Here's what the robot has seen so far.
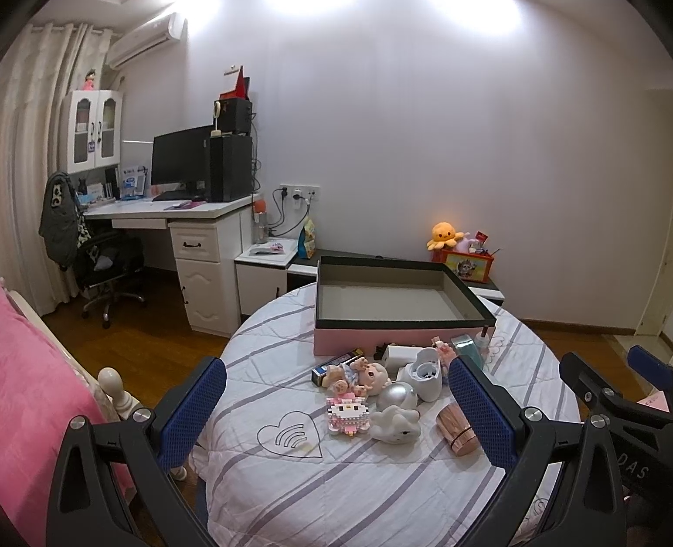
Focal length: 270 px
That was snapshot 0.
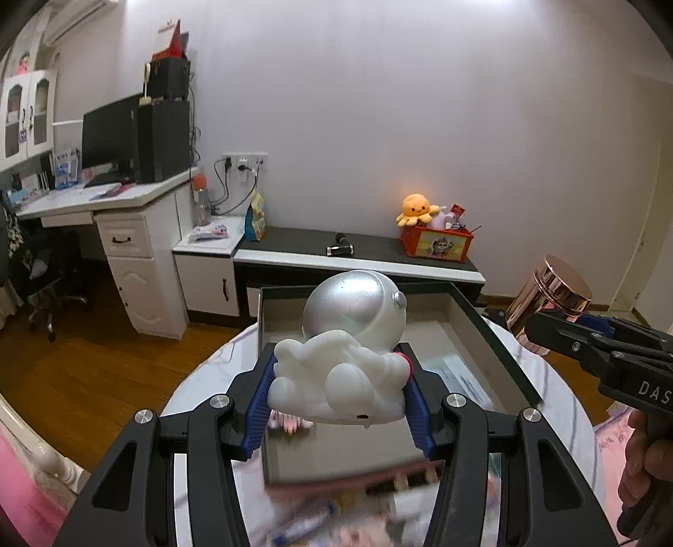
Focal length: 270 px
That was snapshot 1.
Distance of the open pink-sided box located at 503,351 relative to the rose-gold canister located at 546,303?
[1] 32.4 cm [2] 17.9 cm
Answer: 2
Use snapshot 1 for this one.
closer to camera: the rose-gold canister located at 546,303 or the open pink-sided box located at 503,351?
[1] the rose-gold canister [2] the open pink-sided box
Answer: 1
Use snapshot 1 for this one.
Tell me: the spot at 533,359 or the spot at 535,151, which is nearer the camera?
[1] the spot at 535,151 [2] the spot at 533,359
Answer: 2
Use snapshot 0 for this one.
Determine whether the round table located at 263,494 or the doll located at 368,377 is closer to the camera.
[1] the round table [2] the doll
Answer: 1
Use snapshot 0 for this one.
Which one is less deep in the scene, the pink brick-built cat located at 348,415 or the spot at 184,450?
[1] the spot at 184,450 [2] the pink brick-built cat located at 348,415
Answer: 1
